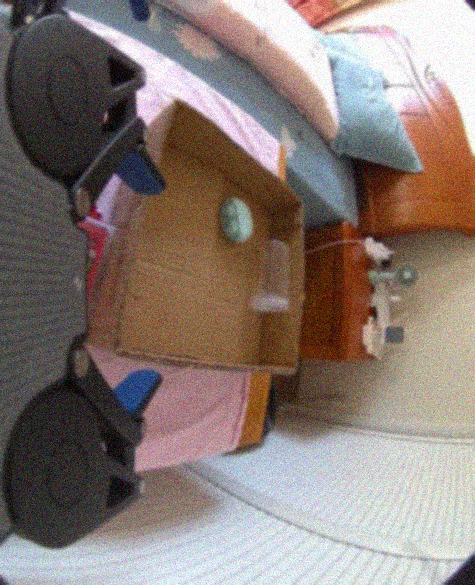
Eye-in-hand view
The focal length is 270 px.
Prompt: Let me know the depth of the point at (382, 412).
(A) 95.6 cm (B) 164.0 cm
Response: (A)

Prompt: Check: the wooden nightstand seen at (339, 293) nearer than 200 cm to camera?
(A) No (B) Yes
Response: (B)

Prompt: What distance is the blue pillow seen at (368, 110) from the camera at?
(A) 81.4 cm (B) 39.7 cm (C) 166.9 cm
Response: (A)

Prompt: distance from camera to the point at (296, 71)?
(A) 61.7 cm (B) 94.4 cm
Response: (A)

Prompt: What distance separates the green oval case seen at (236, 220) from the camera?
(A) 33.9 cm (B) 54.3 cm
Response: (A)

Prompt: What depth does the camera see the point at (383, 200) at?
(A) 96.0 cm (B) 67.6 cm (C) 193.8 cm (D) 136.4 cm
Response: (A)

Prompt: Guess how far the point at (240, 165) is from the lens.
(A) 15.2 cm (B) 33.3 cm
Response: (B)

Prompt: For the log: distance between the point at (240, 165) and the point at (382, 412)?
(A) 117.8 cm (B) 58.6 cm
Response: (A)

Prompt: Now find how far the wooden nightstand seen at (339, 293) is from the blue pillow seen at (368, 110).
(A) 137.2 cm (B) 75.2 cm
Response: (B)

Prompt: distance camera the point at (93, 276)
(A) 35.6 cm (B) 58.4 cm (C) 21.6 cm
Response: (C)

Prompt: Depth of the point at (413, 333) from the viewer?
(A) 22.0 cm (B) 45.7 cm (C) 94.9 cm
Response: (C)

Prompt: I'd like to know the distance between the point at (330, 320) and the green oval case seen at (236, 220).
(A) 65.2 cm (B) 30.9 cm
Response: (A)

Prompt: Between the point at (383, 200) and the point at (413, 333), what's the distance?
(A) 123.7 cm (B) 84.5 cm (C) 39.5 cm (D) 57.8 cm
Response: (D)

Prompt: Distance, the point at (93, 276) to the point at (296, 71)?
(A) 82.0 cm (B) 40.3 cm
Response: (A)

